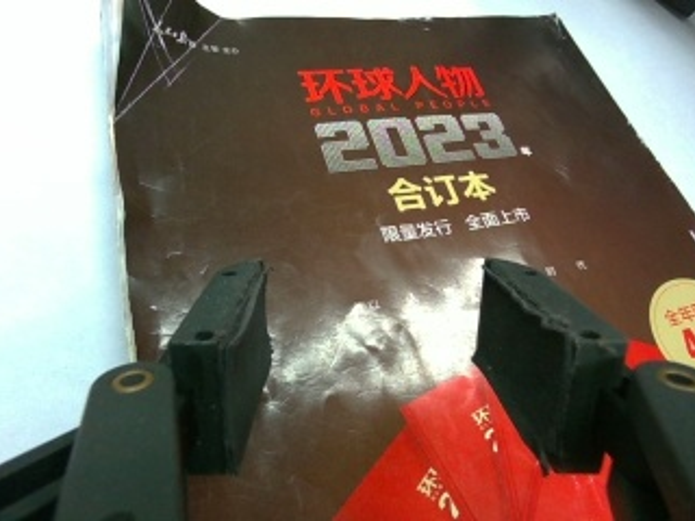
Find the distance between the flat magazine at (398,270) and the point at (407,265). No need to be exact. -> 3 mm
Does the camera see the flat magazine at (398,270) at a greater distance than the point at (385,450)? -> yes
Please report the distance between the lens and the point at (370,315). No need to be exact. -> 139 mm
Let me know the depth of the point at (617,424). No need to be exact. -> 70 mm
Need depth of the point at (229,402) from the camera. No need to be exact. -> 71 mm
